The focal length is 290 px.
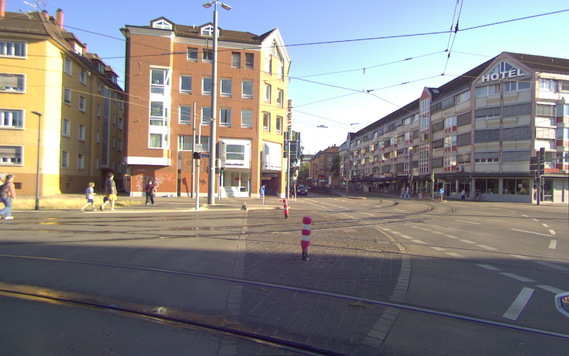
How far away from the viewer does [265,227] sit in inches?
367

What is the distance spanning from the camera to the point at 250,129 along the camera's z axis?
33205mm

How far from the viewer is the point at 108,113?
41664mm

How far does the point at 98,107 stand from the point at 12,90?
1089cm

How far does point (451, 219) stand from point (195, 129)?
26972 mm

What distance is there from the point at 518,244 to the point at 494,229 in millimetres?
2839

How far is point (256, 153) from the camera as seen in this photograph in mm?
33341

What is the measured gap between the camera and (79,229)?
812 cm

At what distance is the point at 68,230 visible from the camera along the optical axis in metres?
7.97

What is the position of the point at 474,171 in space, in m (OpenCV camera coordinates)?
(26.58, -1.25, 41.32)

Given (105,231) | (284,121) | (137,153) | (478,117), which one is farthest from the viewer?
(478,117)

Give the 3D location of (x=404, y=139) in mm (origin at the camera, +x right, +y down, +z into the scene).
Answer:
(24720, -8236, 61109)

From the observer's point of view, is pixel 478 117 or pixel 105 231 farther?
pixel 478 117

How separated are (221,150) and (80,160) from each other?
18009 mm

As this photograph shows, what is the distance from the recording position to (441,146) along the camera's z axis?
162ft

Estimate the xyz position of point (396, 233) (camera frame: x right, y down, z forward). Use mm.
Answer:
(3271, 1535, 8681)

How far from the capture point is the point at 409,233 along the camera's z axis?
28.8ft

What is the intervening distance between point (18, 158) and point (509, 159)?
199 ft

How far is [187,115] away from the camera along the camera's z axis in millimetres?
37224

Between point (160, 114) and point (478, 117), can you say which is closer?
point (160, 114)

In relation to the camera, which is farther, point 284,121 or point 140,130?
point 284,121

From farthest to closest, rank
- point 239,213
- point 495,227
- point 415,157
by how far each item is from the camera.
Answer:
point 415,157 → point 239,213 → point 495,227

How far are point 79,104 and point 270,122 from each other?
75.5 ft
